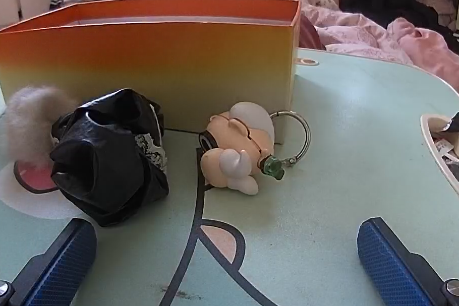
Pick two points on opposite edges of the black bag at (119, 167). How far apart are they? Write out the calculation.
Physical size ≈ 5.0 cm
Edge pixels: (84, 104), (142, 206)
Size in pixels = √((142 - 84)² + (206 - 104)²) = 117 px
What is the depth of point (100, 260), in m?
0.112
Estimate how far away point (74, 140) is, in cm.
10.9
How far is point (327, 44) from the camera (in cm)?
57.8
